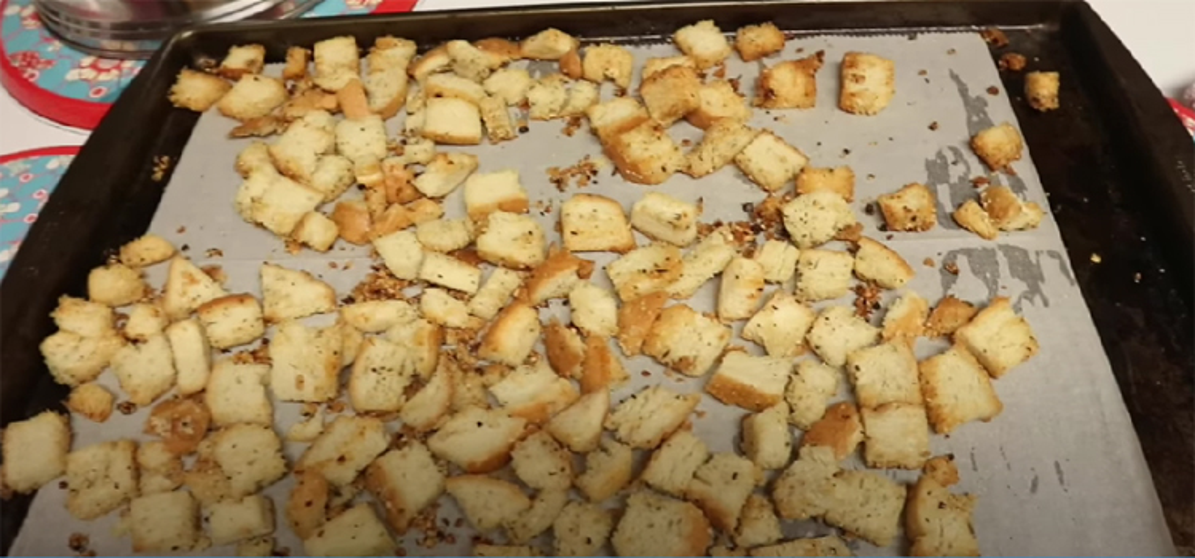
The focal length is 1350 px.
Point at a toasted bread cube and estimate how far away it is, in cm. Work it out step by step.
Position in the image: (650, 416)
Endpoints: (611, 429), (700, 396)
Apparent span = √((700 − 611)² + (429 − 396)²) = 95 px
True span ≈ 3.3 cm
Distance = focal length × true span / apparent span = 1350 × 3.3 / 95 = 46.9 cm
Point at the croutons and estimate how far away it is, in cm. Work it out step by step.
Position in the image: (685, 340)
Endpoints: (646, 338), (727, 343)
Apparent span = √((727 − 646)² + (343 − 338)²) = 81 px
True span ≈ 2.9 cm
Distance = focal length × true span / apparent span = 1350 × 2.9 / 81 = 48.3 cm
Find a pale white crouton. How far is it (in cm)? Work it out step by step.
Position in the image: (477, 439)
Endpoints: (427, 447), (521, 431)
Apparent span = √((521 − 427)² + (447 − 431)²) = 95 px
True span ≈ 3.3 cm
Distance = focal length × true span / apparent span = 1350 × 3.3 / 95 = 46.9 cm
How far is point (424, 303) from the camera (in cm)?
50.1
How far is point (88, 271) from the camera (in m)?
0.517
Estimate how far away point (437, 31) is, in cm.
60.5
